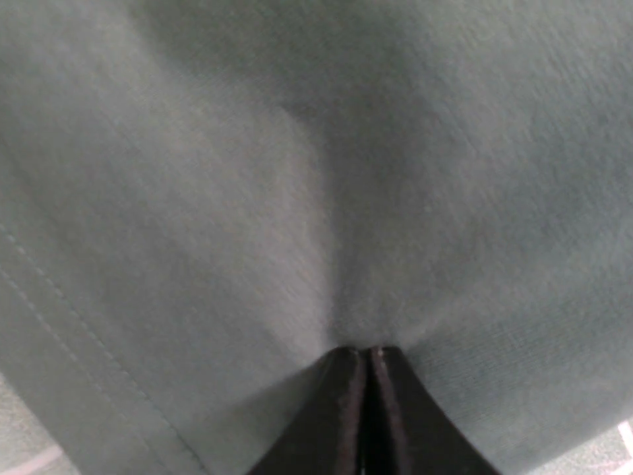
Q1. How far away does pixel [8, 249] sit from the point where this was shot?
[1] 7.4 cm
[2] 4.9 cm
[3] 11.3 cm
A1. 3

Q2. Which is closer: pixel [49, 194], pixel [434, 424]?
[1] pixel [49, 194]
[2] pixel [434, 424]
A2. 2

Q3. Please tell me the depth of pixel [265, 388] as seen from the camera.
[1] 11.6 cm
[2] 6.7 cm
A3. 1

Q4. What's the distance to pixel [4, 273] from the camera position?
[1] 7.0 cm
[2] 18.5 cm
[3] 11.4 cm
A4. 3

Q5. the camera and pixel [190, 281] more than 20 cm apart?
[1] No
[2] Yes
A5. 1

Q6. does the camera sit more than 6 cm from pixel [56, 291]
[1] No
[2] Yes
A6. 2

